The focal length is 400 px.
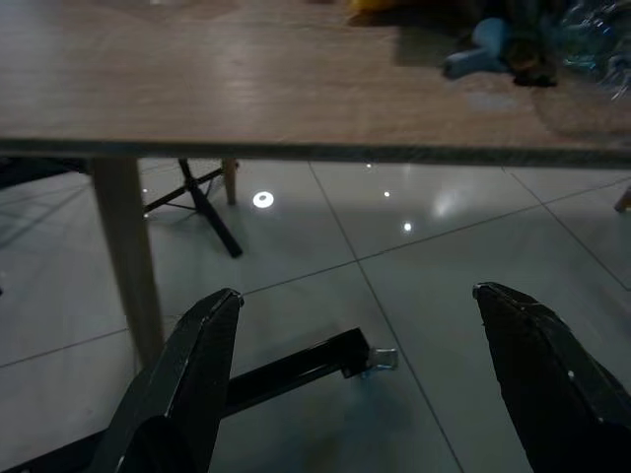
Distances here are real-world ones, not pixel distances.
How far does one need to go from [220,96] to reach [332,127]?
6.8 centimetres

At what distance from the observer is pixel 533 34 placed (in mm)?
223

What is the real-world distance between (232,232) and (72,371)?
0.472 meters

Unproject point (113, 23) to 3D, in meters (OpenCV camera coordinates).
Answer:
(-0.146, -0.155, 0.282)

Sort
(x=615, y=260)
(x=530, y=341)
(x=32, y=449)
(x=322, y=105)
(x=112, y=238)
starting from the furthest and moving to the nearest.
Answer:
1. (x=615, y=260)
2. (x=32, y=449)
3. (x=112, y=238)
4. (x=322, y=105)
5. (x=530, y=341)

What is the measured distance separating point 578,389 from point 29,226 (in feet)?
4.385

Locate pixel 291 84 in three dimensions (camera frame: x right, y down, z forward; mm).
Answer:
(-16, -87, 222)

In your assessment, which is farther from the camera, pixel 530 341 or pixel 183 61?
pixel 183 61

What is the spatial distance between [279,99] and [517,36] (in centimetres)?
14.1

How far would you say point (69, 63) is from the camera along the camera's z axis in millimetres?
244

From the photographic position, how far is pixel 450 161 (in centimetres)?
19.0

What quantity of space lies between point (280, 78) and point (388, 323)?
754 millimetres

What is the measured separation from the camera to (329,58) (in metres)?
0.239

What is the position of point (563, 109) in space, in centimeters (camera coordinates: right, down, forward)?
(12.2, -6.6, 20.0)

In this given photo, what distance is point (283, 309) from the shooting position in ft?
3.020

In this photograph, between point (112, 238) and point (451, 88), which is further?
point (112, 238)

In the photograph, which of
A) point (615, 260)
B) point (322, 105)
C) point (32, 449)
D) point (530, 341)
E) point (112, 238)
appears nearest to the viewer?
point (530, 341)

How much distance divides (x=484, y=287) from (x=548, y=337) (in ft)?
0.107

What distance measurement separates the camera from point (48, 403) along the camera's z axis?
82.8 cm

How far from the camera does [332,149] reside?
0.188m

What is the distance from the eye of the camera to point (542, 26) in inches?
8.66

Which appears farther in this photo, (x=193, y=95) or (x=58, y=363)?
(x=58, y=363)

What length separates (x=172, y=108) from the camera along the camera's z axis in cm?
20.9
